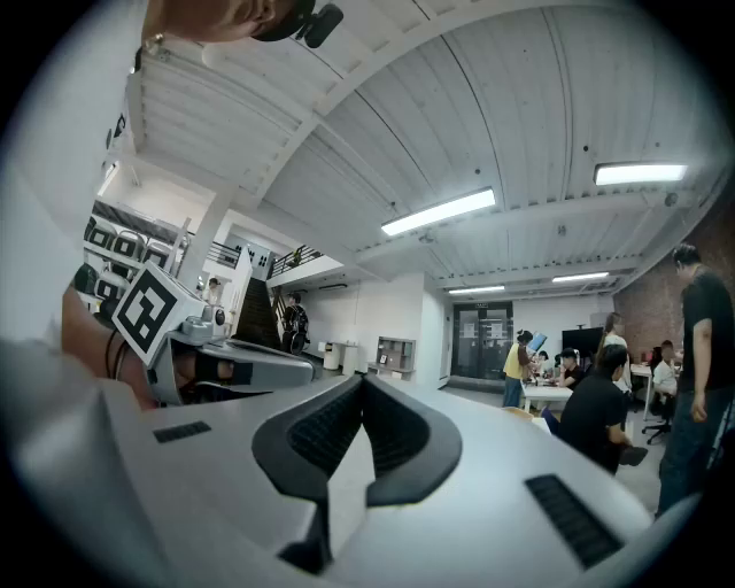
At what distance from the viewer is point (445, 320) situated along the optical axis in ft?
16.44

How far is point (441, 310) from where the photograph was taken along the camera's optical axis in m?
4.68

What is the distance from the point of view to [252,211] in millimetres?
2131

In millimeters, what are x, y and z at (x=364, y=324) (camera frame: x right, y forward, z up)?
(-105, 4626, -885)

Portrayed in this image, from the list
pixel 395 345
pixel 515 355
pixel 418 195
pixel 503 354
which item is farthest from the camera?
pixel 503 354

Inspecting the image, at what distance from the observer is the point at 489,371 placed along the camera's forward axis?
4.45 meters

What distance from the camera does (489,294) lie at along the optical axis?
4.60m

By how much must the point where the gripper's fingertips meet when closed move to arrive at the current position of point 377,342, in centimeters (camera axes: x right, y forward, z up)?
(22.4, 408.5, -121.6)

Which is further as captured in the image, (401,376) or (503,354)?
(503,354)

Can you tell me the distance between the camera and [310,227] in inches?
112.47

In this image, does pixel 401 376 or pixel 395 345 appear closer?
pixel 401 376

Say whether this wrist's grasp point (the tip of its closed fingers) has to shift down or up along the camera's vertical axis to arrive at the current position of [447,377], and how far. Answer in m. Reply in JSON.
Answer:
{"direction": "down", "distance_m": 2.676}

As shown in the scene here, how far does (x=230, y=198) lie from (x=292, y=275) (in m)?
3.79

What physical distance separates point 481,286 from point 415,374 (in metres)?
2.37

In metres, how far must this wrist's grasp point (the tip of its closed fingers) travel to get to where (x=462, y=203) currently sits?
1.77

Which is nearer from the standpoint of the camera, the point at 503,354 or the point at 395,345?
the point at 395,345

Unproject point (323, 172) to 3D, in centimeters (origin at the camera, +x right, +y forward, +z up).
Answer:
(-51.8, 172.0, 136.4)

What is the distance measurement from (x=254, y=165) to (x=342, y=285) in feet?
12.82

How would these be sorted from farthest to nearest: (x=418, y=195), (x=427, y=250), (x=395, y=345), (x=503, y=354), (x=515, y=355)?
(x=503, y=354), (x=395, y=345), (x=427, y=250), (x=515, y=355), (x=418, y=195)

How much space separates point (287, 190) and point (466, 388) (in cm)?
609.4

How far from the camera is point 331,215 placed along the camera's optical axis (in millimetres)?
2485

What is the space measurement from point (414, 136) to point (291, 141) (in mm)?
1083

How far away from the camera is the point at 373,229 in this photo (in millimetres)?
2707

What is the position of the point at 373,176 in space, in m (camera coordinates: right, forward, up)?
(0.059, 1.711, 1.284)

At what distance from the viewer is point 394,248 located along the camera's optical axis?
2.90 meters

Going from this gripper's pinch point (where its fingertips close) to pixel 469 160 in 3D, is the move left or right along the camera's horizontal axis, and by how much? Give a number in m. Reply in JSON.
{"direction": "right", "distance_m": 0.976}

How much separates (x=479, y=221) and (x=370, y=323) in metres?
3.40
